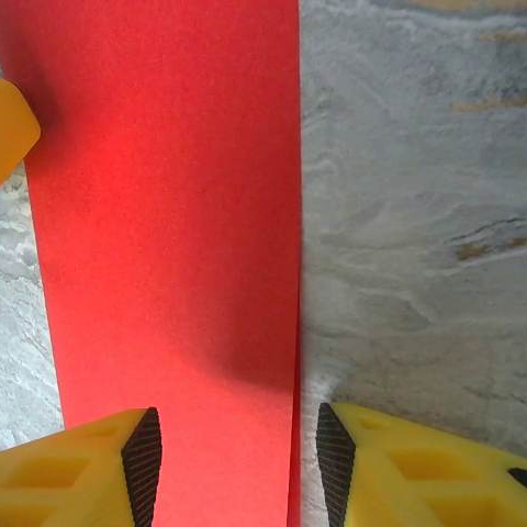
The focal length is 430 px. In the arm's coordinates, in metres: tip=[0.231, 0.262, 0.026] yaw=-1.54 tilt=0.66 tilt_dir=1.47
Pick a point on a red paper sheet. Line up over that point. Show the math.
Red paper sheet: at (165, 164)
Spot straight below the gripper: (272, 395)
Offset right in the picture ≈ -0.027 m
Offset up in the picture ≈ 0.053 m
Picture right, in the arm's axes = (cos(yaw), sin(yaw)) = (cos(-1.54), sin(-1.54)) = (0.031, -1.000)
Picture up, in the arm's axes = (-sin(yaw), cos(yaw)) = (1.000, 0.031)
Move = offset right × picture right + offset up × picture up = -0.027 × (0.031, -1.000) + 0.053 × (1.000, 0.031) = (0.052, 0.029) m
Goal = tip + move = (0.231, 0.262) + (0.052, 0.029) = (0.283, 0.291) m
Distance to move = √(0.052² + 0.029²) = 0.060 m
Lined up before moving (within 0.02 m)? 0.060 ≥ 0.02, so no
